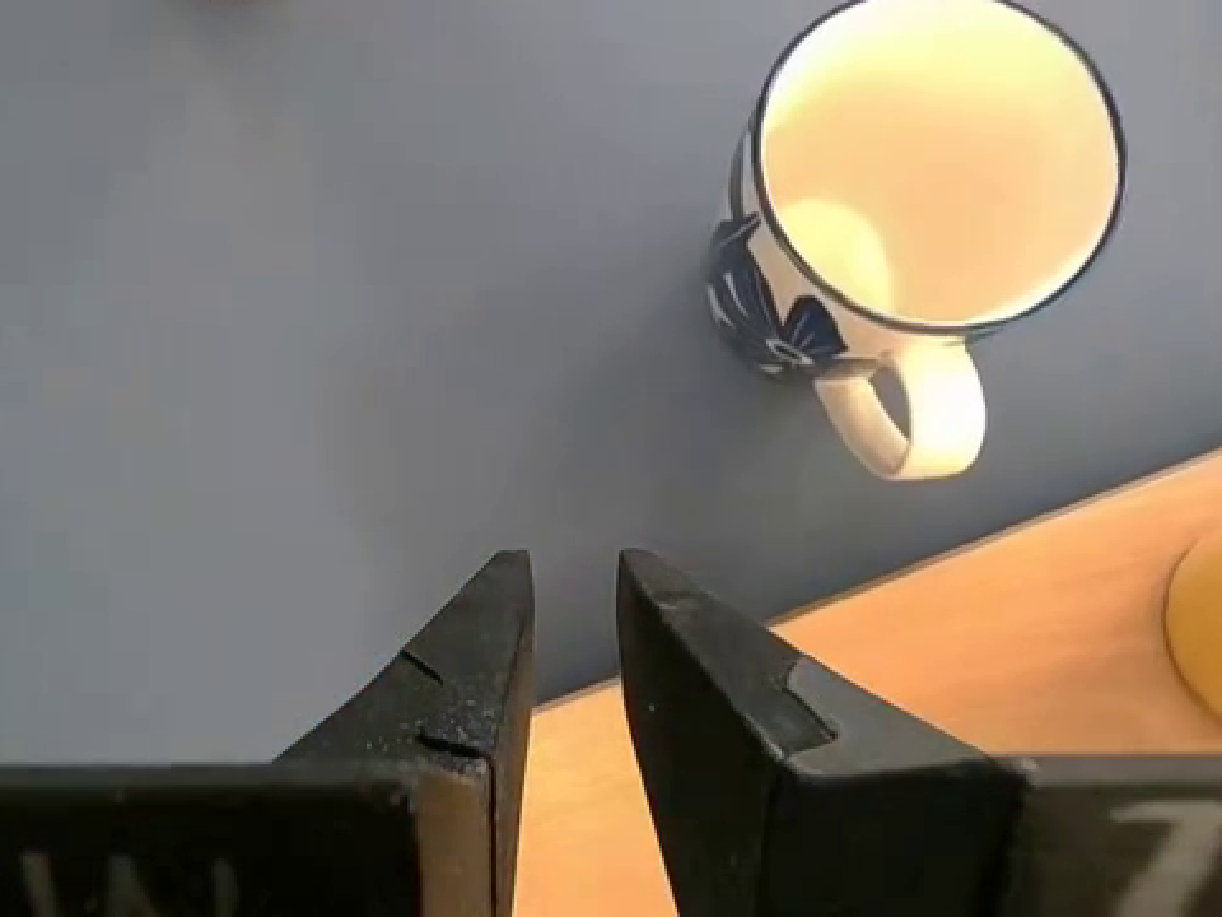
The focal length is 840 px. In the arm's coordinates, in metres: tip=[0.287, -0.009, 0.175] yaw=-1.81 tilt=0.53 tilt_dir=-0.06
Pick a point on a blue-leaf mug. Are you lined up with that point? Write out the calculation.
Blue-leaf mug: pixel (925, 189)
Spot straight below the gripper: (595, 595)
Gap right in the picture ≈ 0.096 m
Gap up in the picture ≈ 0.116 m
Picture right, in the arm's axes = (cos(yaw), sin(yaw)) = (cos(-1.81), sin(-1.81)) = (-0.237, -0.972)
Picture up, in the arm's axes = (-sin(yaw), cos(yaw)) = (0.972, -0.237)
Move = gap right × picture right + gap up × picture up = 0.096 × (-0.237, -0.972) + 0.116 × (0.972, -0.237) = (0.090, -0.121) m
New position = tip + move = (0.287, -0.009) + (0.090, -0.121) = (0.377, -0.130) m
Distance to move = √(0.090² + (-0.121)²) = 0.151 m
Lined up (within 0.02 m)? 0.151 ≥ 0.02, so no
